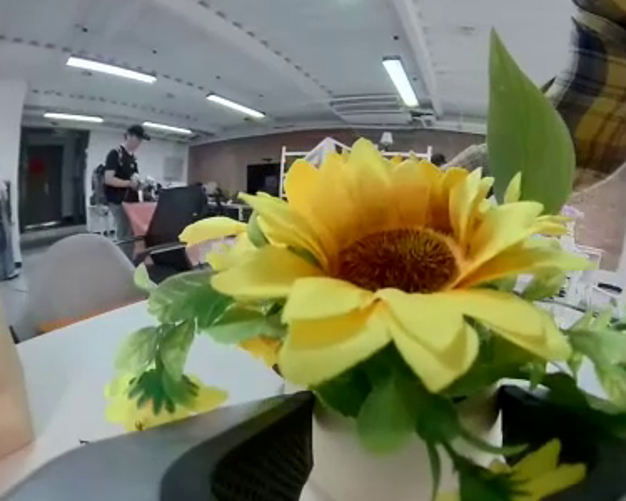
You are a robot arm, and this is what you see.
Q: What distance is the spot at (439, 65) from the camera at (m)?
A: 2.60 m.
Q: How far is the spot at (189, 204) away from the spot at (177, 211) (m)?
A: 0.10 m.
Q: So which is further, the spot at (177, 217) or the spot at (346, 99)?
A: The spot at (346, 99).
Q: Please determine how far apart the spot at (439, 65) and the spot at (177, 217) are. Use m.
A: 3.37 m.
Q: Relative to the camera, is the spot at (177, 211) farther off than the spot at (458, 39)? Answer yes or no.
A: No.
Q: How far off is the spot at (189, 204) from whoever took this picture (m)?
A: 1.64 m.
